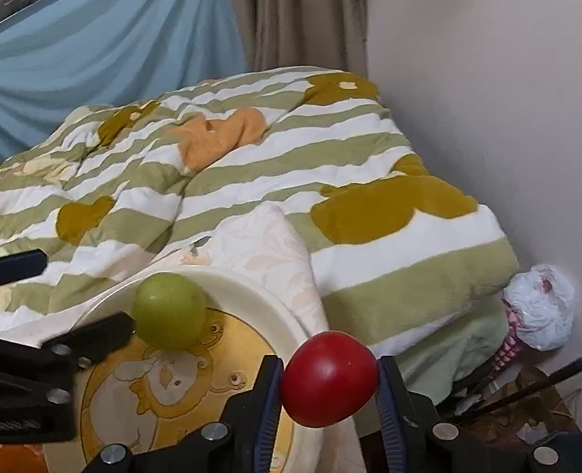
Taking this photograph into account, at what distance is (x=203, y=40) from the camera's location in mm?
1185

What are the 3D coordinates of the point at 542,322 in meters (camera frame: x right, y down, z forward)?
(0.437, 0.138, 0.463)

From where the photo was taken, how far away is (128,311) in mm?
236

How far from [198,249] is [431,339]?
1.098 ft

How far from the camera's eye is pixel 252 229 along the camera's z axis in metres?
0.292

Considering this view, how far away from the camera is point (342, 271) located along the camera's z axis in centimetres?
40.5

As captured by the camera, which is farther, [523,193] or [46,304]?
[523,193]

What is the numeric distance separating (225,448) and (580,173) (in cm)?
59.9

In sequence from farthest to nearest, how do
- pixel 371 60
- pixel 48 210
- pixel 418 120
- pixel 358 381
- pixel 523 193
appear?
pixel 371 60 → pixel 418 120 → pixel 48 210 → pixel 523 193 → pixel 358 381

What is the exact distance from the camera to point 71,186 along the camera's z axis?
31.36 inches

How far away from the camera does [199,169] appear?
71.5 centimetres

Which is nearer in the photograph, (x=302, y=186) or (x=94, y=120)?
(x=302, y=186)

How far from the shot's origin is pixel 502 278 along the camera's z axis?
374 mm

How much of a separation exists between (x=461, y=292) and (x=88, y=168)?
0.960 metres

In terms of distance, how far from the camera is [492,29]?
48.7 cm

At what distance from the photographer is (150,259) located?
55.6 cm

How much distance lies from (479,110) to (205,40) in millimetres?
1076

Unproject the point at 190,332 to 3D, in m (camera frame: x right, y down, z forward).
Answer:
(-0.066, 0.060, 0.209)

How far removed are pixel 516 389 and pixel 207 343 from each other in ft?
2.403

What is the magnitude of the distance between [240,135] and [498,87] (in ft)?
1.851

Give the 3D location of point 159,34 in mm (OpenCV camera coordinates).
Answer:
(-534, -813, 1111)

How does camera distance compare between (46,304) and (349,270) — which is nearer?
(349,270)

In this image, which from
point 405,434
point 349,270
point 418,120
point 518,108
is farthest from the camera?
point 418,120
